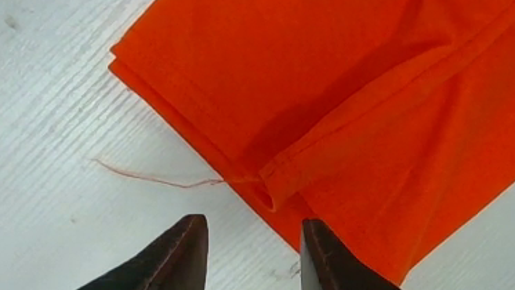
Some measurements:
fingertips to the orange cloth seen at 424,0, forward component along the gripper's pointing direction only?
149 millimeters ahead.

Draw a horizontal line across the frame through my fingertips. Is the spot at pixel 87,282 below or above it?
In the frame, the spot at pixel 87,282 is below the fingertips.

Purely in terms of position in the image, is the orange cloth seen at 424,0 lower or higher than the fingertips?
In the image, the orange cloth seen at 424,0 appears higher than the fingertips.

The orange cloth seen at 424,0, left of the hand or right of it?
The orange cloth seen at 424,0? right.

